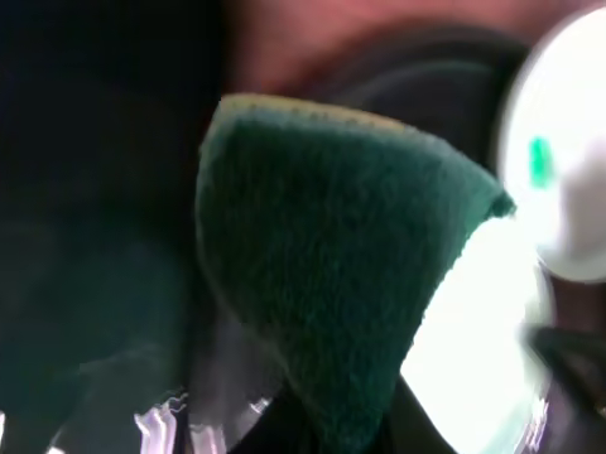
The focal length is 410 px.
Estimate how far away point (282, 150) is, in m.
0.068
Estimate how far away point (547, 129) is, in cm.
28.5
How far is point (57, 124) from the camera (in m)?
0.152
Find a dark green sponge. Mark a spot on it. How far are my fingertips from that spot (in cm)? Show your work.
Where the fingertips would meet: pixel (340, 372), depth: about 9.5 cm
Dark green sponge: pixel (342, 252), depth: about 6.7 cm
Forward = object depth - fingertip depth = 6.7 - 9.5 = -2.8 cm
Right of the fingertips: about 0.1 cm
Down from the fingertips: about -3.0 cm
Distance = sqrt(forward^2 + right^2 + down^2) = sqrt((-2.8)^2 + 0.1^2 + (-3.0)^2) = 4.1 cm
